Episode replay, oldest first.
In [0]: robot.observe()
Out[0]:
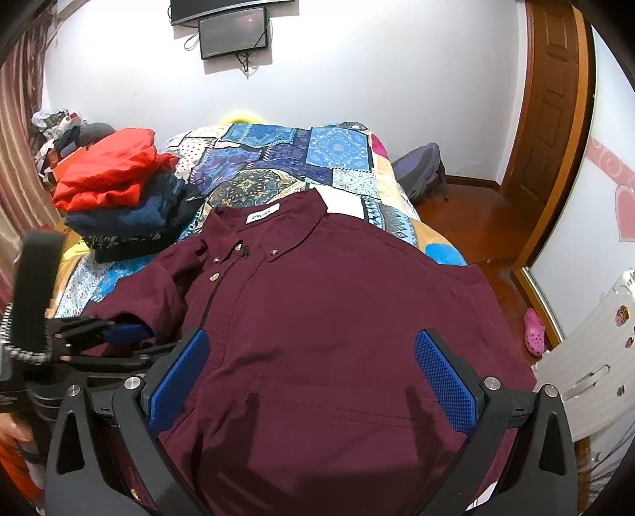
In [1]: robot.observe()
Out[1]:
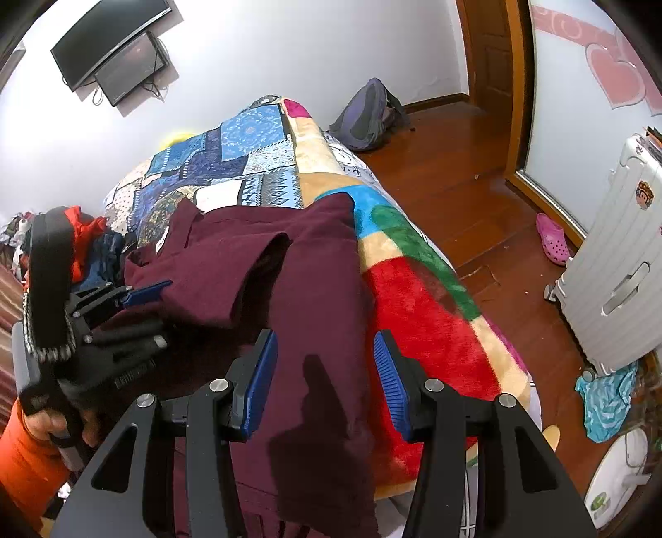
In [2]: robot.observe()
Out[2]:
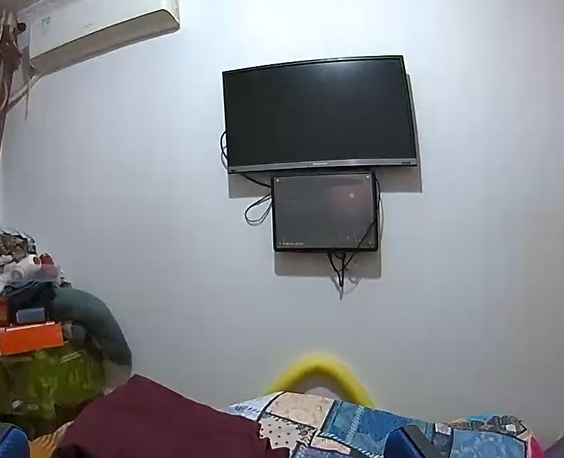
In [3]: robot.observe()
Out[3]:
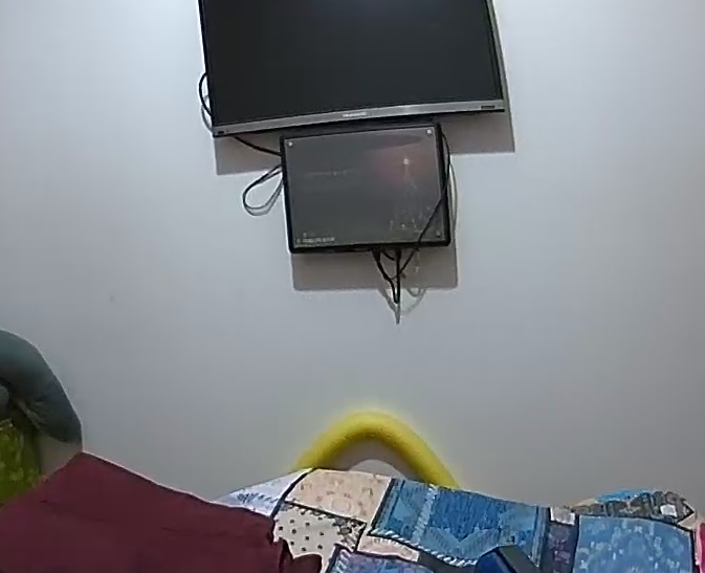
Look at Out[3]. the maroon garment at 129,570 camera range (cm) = 42
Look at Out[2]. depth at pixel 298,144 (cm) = 160
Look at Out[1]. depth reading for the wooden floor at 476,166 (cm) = 104
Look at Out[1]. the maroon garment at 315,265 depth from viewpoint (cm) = 19
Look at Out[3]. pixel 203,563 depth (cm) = 45
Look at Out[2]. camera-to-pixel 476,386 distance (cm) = 149
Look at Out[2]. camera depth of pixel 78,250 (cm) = 186
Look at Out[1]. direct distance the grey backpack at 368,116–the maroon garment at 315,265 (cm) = 136
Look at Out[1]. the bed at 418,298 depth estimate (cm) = 19
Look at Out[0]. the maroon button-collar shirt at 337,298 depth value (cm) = 23
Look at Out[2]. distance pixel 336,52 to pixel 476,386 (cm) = 144
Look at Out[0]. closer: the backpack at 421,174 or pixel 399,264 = pixel 399,264
